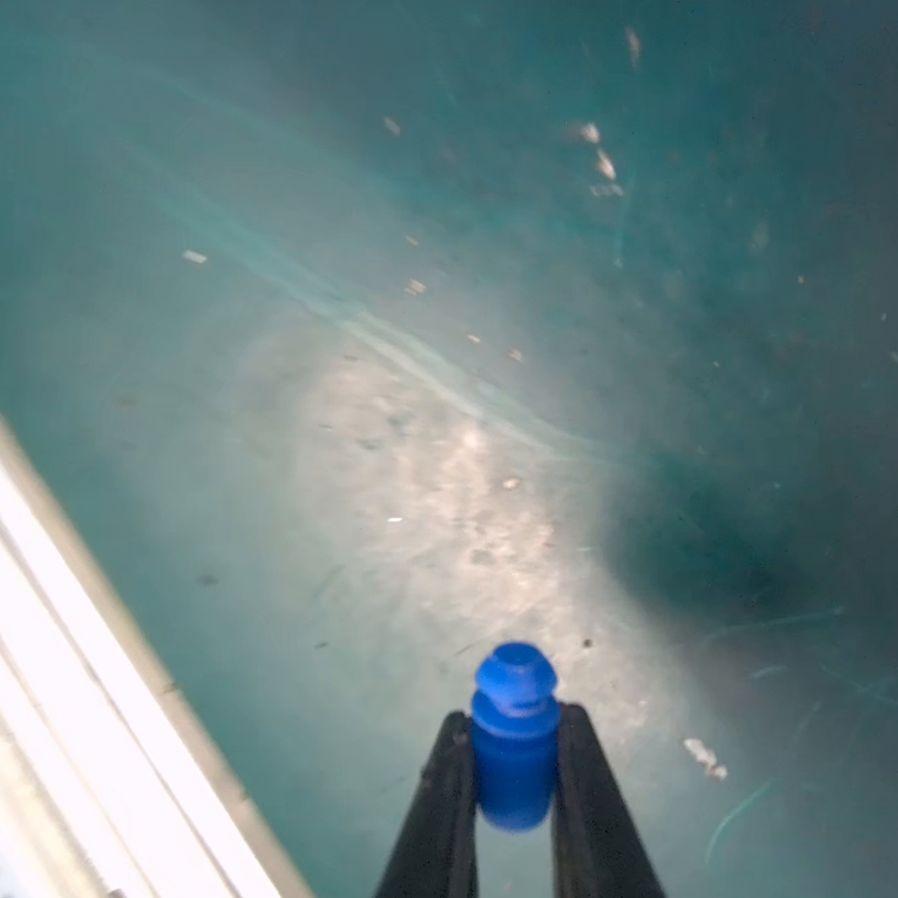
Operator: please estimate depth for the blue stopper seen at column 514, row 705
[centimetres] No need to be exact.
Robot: 8
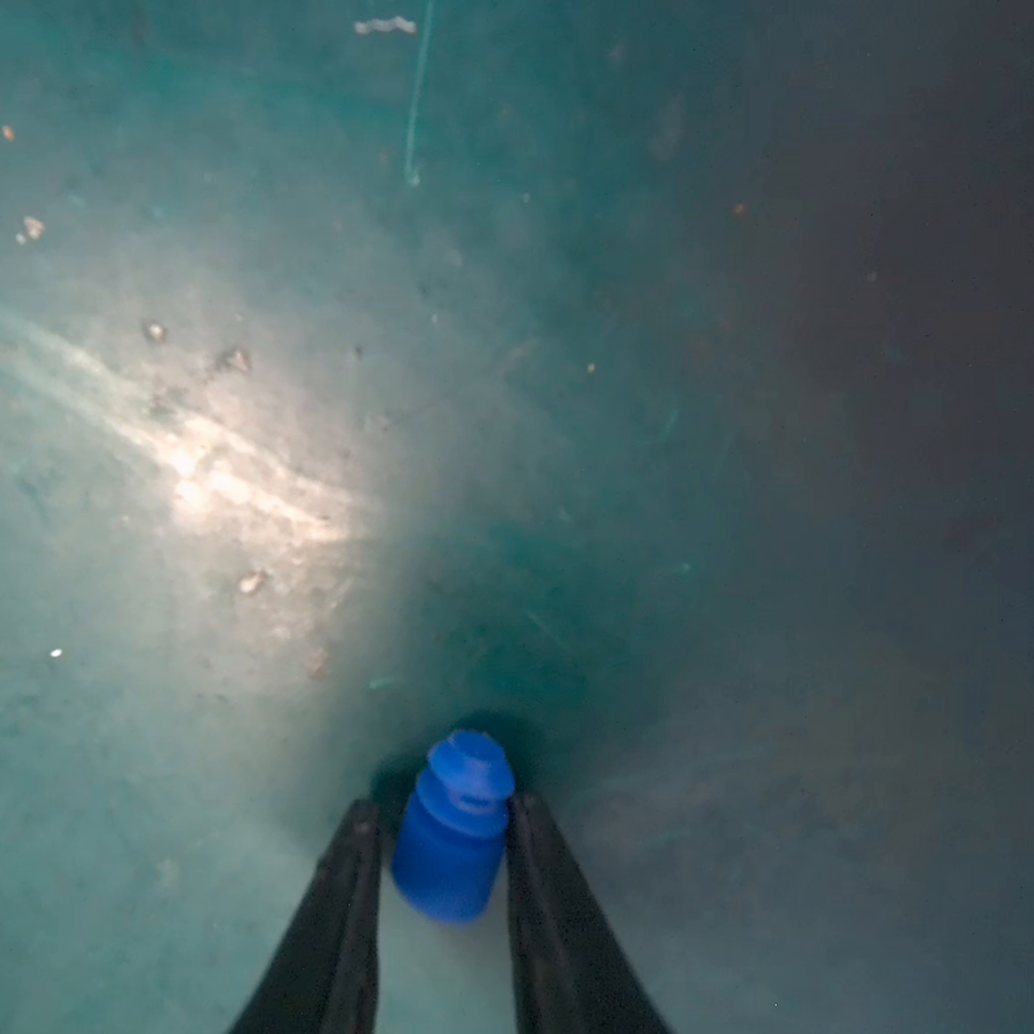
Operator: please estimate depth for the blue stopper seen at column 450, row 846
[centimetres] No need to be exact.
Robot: 8
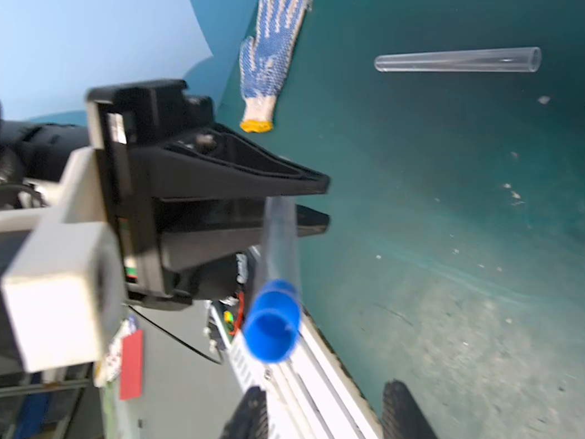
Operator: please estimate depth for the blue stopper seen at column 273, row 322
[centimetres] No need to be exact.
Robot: 11
